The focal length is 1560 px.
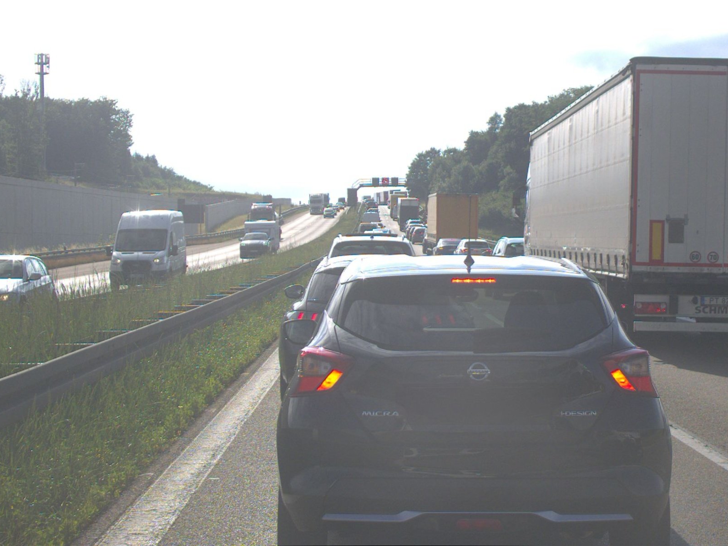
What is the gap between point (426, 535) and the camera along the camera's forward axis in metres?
6.41

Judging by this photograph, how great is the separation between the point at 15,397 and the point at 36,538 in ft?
5.36

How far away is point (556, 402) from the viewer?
6278mm

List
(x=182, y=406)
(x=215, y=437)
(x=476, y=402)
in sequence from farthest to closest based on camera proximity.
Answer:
(x=182, y=406) → (x=215, y=437) → (x=476, y=402)

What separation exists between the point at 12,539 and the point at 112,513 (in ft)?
4.76

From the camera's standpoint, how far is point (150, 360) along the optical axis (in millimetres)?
14298

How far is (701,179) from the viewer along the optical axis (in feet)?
68.1

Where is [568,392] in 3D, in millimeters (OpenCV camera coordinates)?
(866, 506, 6597)

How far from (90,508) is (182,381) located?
521cm

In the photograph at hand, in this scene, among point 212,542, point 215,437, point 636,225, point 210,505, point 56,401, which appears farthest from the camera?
point 636,225

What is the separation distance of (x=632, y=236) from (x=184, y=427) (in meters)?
10.7

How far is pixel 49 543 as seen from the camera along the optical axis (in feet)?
24.8

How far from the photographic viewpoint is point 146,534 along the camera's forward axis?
27.0 ft

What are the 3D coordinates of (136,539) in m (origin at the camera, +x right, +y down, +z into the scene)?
(-1.17, 1.37, 8.07)

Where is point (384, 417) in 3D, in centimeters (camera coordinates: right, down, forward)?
(9, 61, 659)

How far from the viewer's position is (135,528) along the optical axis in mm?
8378

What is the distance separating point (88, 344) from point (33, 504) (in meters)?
4.50

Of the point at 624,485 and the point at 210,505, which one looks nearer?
the point at 624,485

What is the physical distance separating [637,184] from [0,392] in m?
13.1

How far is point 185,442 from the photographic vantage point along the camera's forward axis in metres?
12.1

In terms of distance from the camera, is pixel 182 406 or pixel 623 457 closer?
pixel 623 457

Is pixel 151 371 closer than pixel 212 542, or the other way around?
pixel 212 542

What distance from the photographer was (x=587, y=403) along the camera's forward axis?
6.46 meters
